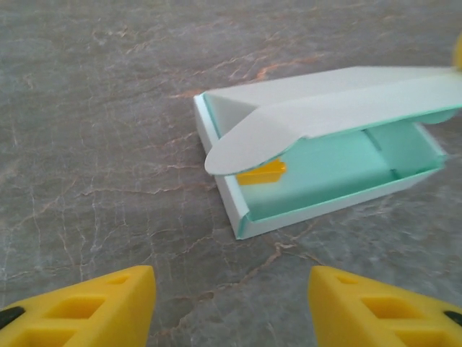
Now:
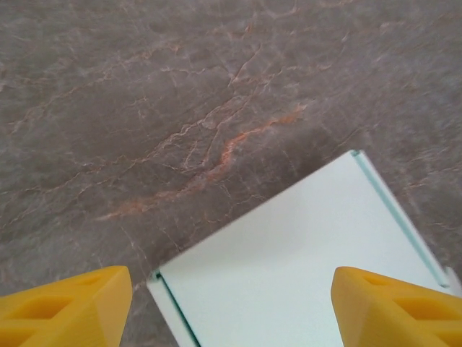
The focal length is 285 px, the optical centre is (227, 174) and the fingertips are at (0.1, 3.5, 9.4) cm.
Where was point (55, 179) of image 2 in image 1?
[146, 76]
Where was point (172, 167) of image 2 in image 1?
[222, 77]
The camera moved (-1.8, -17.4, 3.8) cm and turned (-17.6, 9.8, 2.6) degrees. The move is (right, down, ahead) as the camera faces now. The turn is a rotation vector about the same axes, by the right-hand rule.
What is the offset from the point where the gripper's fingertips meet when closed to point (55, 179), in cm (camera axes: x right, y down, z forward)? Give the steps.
In image 1: (146, 76)
Lens distortion: small
With the camera's turn undone = (146, 76) rotated by (17.6, -9.8, -2.6) degrees = (61, -44)
Disparity in y = -44 - 179 = -223 px
Pixels from centre = -44 - 174 = -218 px
Depth = (focal length · move down - pixels from centre · move ahead) / disparity = (285 · (-17.4) - (-218) · 3.8) / (-223) = (-4959 - (-828.4)) / (-223) = -4130.6 / (-223) = 18.5 cm
Right of the camera ≈ -11.3 cm
Down from the camera ≈ 0.4 cm
Offset = (right, down, depth) - fingertips = (-11.3, 0.4, 18.5) - (0.1, 3.5, 9.4) = (-11.4, -3.1, 9.1) cm
Between the fingers? no
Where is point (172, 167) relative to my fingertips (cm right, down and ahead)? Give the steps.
In image 1: (222, 77)
Lens distortion: small
With the camera's turn undone = (222, 77) rotated by (17.6, -9.8, -2.6) degrees = (159, -38)
Disparity in y = -38 - 167 = -205 px
Pixels from centre = -38 - 174 = -212 px
Depth = (focal length · move down - pixels from centre · move ahead) / disparity = (285 · (-17.4) - (-212) · 3.8) / (-205) = (-4959 - (-805.6)) / (-205) = -4153.4 / (-205) = 20.3 cm
Right of the camera = (x - centre x) · depth / focal length = (172 - 227) · 20.3 / 285 = -3.9 cm
Down from the camera = (y - centre y) · depth / focal length = (167 - 174) · 20.3 / 285 = -0.5 cm
Offset = (right, down, depth) - fingertips = (-3.9, -0.5, 20.3) - (0.1, 3.5, 9.4) = (-4.0, -4.0, 10.9) cm
Between the fingers? no
